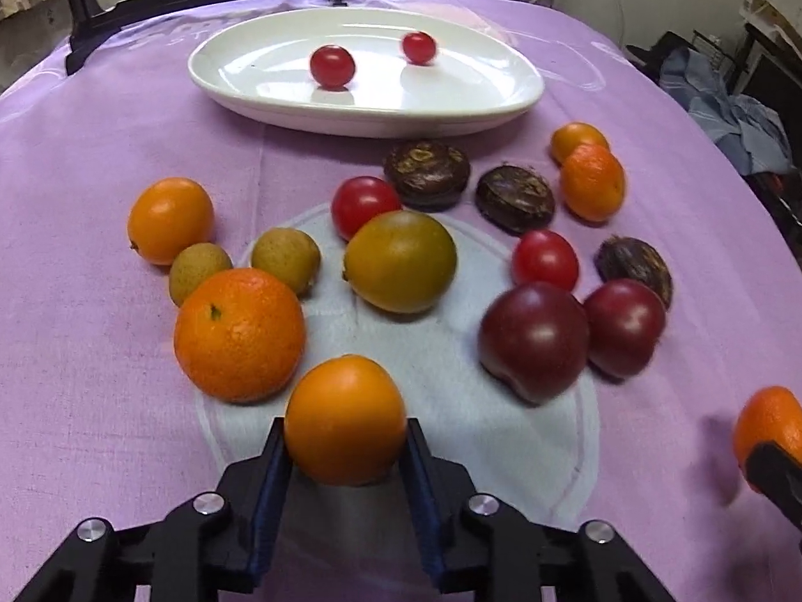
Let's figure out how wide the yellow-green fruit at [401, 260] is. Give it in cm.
Something like 3.7 cm.
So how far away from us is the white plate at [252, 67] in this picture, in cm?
It's roughly 25.5 cm from the lens.
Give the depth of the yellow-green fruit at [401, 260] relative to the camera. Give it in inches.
Roughly 5.1 in from the viewpoint.
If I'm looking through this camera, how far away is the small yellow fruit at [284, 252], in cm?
14.0 cm from the camera.
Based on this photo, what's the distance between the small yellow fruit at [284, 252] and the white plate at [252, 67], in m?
About 0.222 m apart.
